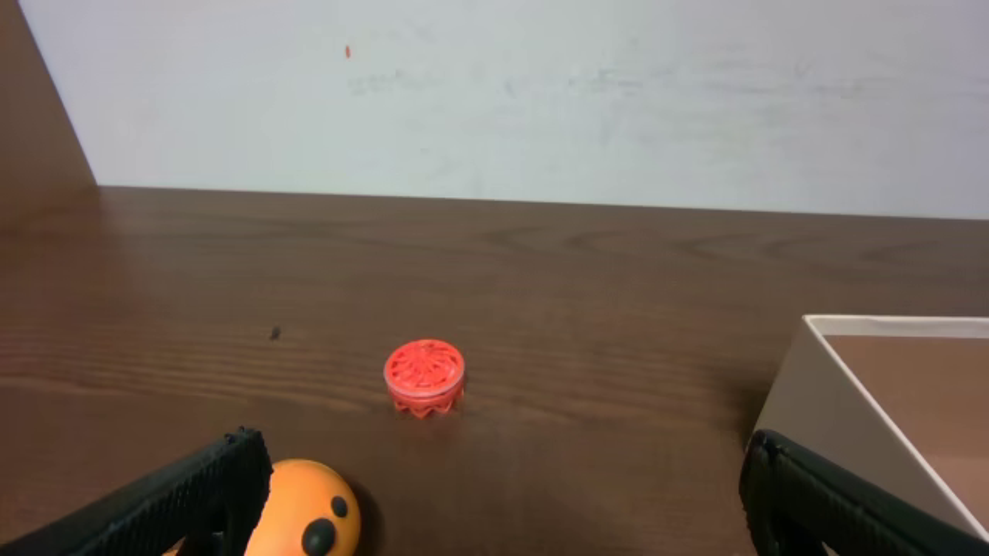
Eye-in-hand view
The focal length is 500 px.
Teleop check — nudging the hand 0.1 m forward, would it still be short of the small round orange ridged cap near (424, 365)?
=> Yes
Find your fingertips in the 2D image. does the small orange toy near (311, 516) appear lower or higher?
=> Lower
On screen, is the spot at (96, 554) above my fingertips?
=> No
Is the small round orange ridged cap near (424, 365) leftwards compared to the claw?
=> Yes
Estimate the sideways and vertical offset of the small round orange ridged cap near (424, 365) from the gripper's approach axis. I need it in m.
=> 0.048 m left, 0.122 m down
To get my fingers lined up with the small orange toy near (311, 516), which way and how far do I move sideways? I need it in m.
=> 0.073 m left
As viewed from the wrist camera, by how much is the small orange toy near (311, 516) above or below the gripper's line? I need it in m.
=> 0.098 m down
